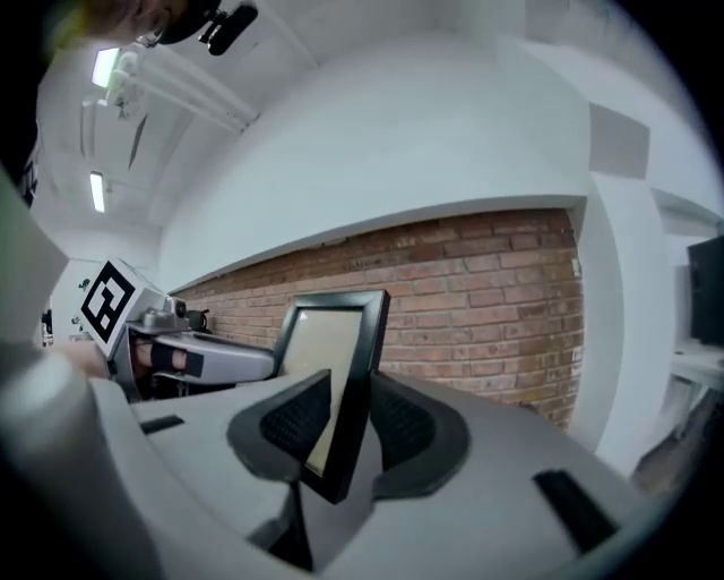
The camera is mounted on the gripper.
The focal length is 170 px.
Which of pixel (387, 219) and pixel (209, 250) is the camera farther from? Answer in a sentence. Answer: Pixel (209, 250) sits farther back.
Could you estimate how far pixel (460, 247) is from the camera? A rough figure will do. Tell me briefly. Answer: 53 centimeters.
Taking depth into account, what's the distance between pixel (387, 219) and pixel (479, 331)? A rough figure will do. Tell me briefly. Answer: Close to 48 centimeters.
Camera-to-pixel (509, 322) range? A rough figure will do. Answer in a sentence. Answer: I'd estimate 45 centimeters.
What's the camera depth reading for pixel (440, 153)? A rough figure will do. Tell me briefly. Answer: 44 centimeters from the camera.
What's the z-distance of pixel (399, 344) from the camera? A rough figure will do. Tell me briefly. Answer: About 60 centimeters from the camera.
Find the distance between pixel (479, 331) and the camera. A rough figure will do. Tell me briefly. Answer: 49 centimeters or so.
